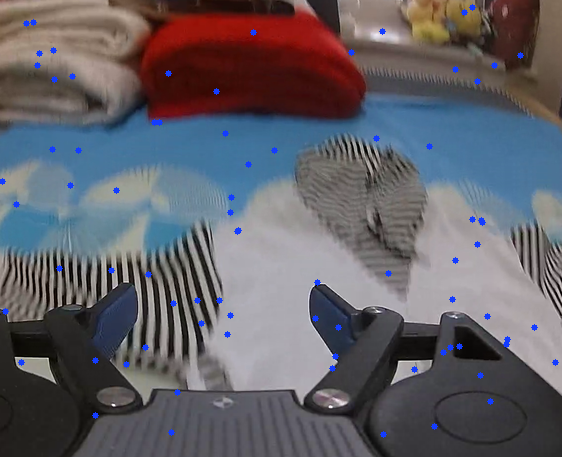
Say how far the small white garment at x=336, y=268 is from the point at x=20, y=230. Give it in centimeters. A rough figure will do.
approx 52 centimetres

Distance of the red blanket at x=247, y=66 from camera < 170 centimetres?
Yes

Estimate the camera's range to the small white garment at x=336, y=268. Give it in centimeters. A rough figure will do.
52 centimetres from the camera.

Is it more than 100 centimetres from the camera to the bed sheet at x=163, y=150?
No

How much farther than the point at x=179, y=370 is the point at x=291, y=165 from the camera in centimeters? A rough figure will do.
Something like 36 centimetres.

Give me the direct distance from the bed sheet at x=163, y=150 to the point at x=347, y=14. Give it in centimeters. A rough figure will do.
It's about 99 centimetres.

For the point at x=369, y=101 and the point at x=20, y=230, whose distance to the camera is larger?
That would be the point at x=369, y=101.

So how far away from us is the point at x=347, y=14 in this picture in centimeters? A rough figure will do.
125 centimetres.

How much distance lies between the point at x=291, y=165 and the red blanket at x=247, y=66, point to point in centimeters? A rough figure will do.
Just about 29 centimetres.

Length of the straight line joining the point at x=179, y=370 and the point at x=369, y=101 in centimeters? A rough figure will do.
95 centimetres

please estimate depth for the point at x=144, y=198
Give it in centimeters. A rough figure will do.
The depth is 61 centimetres.

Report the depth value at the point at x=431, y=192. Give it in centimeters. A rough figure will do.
I'd estimate 70 centimetres.

